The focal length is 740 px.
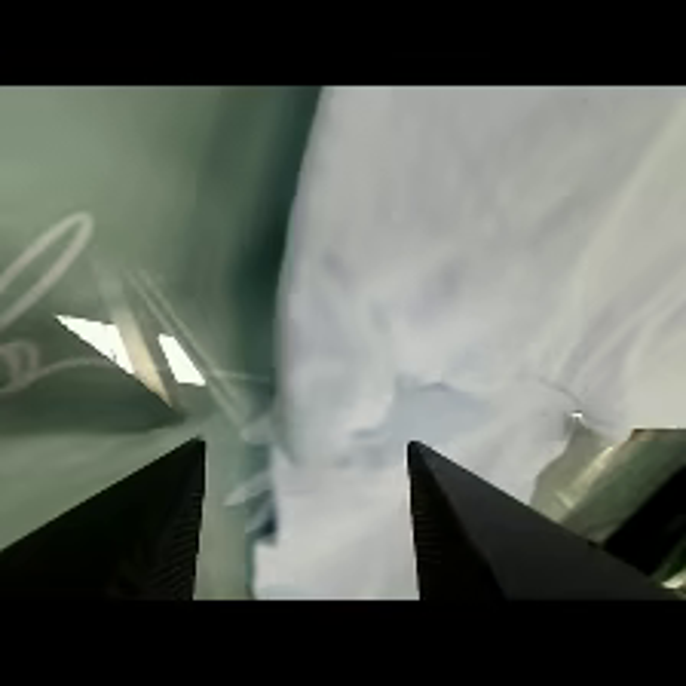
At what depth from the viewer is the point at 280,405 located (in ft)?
0.645

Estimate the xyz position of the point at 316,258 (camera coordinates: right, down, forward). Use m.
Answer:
(-0.001, -0.022, 0.167)

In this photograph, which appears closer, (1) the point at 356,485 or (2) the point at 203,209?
(2) the point at 203,209

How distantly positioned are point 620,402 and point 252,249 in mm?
313

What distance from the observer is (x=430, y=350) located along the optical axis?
229 mm

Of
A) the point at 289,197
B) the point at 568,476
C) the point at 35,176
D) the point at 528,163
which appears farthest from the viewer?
the point at 568,476

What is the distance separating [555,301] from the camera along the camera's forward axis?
0.266m

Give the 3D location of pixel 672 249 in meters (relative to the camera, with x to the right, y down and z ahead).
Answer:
(0.145, -0.043, 0.303)

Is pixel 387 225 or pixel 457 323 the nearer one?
pixel 387 225

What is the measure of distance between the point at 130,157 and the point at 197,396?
0.219ft

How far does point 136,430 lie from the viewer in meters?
0.166

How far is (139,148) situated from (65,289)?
0.028 metres

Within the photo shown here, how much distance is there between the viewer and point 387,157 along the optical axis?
160 millimetres

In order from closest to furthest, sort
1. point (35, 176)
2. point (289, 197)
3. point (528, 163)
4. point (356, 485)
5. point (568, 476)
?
point (35, 176) < point (289, 197) < point (528, 163) < point (356, 485) < point (568, 476)

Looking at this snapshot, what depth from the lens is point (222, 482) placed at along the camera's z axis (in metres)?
0.203

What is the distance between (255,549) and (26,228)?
154 mm

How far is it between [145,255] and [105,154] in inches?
0.90

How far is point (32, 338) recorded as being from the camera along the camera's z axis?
0.432 ft

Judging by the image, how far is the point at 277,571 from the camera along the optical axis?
26.4cm

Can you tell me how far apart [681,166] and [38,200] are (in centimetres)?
22.4

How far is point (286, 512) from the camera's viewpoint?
0.239 meters

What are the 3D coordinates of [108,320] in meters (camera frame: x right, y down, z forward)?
(-0.040, -0.007, 0.140)
